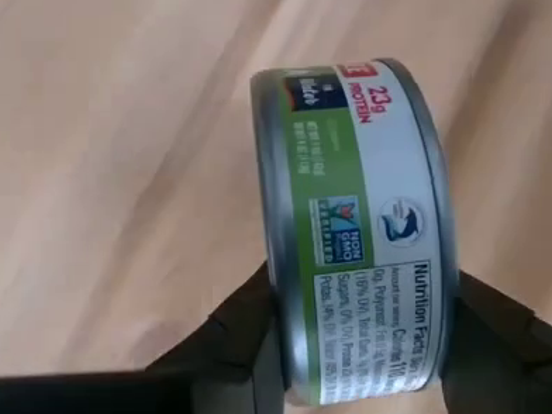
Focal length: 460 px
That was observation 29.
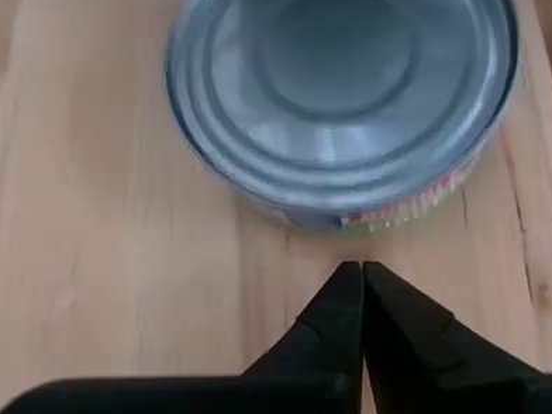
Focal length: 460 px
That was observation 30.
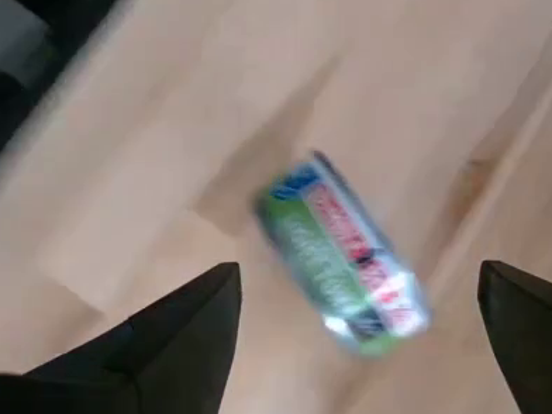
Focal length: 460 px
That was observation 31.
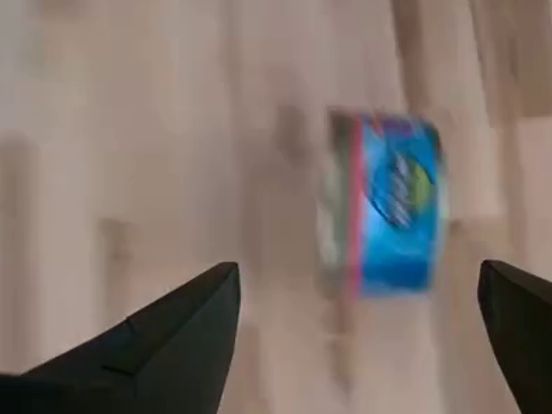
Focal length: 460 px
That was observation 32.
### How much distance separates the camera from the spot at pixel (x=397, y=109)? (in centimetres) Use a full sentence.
The camera is separated from the spot at pixel (x=397, y=109) by 24.8cm.

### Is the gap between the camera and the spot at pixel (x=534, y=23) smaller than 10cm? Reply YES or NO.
NO

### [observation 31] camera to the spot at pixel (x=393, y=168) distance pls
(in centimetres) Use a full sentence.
Measured from the camera, the spot at pixel (x=393, y=168) is 23.5cm away.

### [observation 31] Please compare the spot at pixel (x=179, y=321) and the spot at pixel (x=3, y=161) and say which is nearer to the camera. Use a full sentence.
Of the two, the spot at pixel (x=179, y=321) and the spot at pixel (x=3, y=161), the one nearest the camera is the spot at pixel (x=179, y=321).

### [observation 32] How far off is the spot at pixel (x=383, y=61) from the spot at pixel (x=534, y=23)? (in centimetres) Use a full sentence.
As the crow flies, the spot at pixel (x=534, y=23) to the spot at pixel (x=383, y=61) is 8.7cm.

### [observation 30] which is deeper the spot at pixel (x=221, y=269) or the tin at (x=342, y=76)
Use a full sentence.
Of the spot at pixel (x=221, y=269) and the tin at (x=342, y=76), the camera is farther from the spot at pixel (x=221, y=269).

